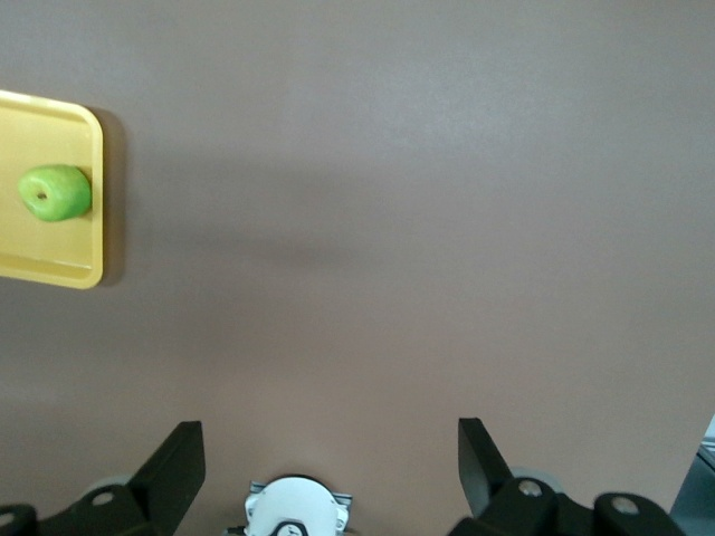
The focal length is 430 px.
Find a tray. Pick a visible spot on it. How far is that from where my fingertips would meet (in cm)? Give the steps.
Where the fingertips would meet: pixel (331, 427), depth ≈ 16.4 cm
Tray: pixel (50, 124), depth ≈ 59.8 cm
Forward = object depth - fingertip depth = 59.8 - 16.4 = 43.4 cm
Right of the fingertips ≈ -42.1 cm
Down from the fingertips ≈ -26.3 cm
Distance = √(forward² + right² + down²) = √(43.4² + (-42.1)² + (-26.3)²) = 65.9 cm
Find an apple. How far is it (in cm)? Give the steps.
Location: (55, 193)
Edges: (55, 164), (55, 221)
Span in the image = 221 - 164 = 57 px
Physical span ≈ 7.6 cm
Distance = focal length × physical span / span in the image = 430 × 7.6 / 57 = 57.3 cm
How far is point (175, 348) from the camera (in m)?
0.71
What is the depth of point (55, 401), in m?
0.74
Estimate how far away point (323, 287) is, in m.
0.67
